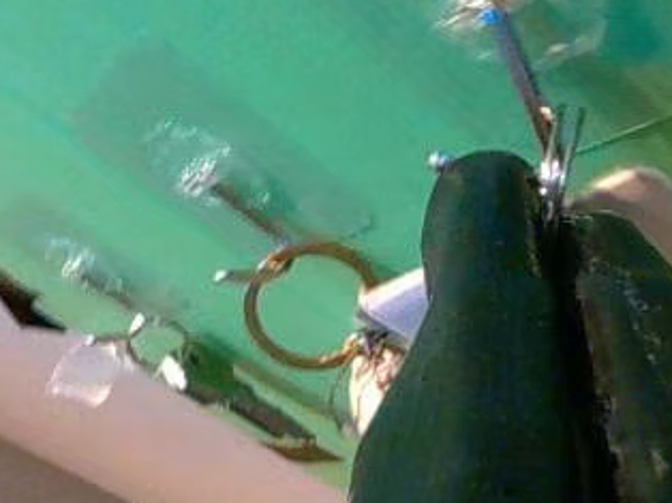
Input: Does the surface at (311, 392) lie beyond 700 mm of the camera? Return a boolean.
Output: false
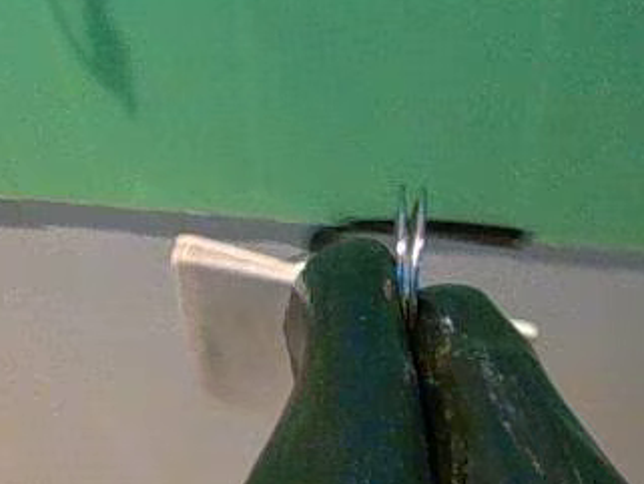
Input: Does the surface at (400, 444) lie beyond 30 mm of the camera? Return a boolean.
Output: true
